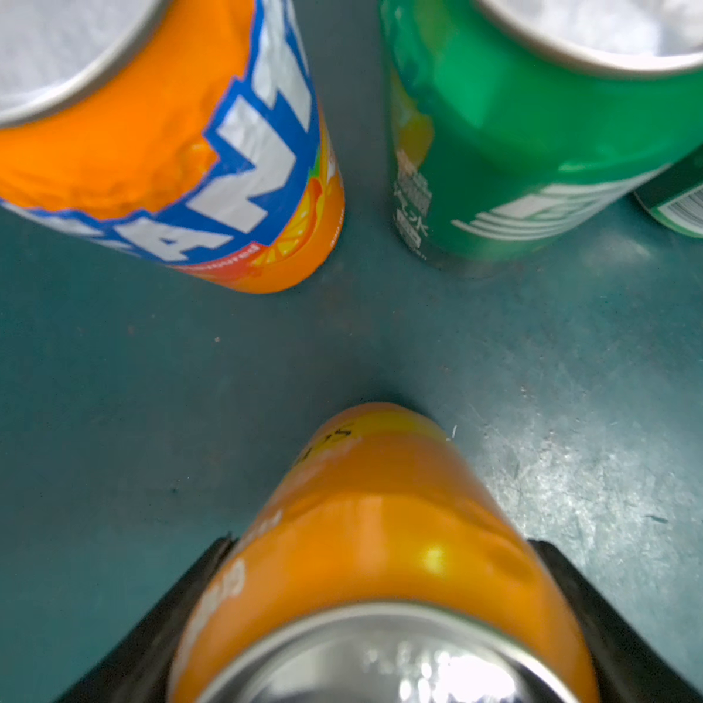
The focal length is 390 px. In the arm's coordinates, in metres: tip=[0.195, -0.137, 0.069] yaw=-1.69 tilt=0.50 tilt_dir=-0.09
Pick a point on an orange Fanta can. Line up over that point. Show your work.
Orange Fanta can: at (129, 118)
Going straight down, the gripper lands at: (386, 481)
Offset right in the image ≈ -0.032 m
Offset up in the image ≈ 0.077 m
Image right, in the arm's axes = (cos(yaw), sin(yaw)) = (cos(-1.69), sin(-1.69)) = (-0.119, -0.993)
Image up, in the arm's axes = (-sin(yaw), cos(yaw)) = (0.993, -0.119)
Move = offset right × image right + offset up × image up = -0.032 × (-0.119, -0.993) + 0.077 × (0.993, -0.119) = (0.080, 0.023) m
New position = tip + move = (0.195, -0.137) + (0.080, 0.023) = (0.275, -0.114) m
Length of the move = √(0.080² + 0.023²) = 0.083 m
Lined up before moving (within 0.02 m)? 0.083 ≥ 0.02, so no
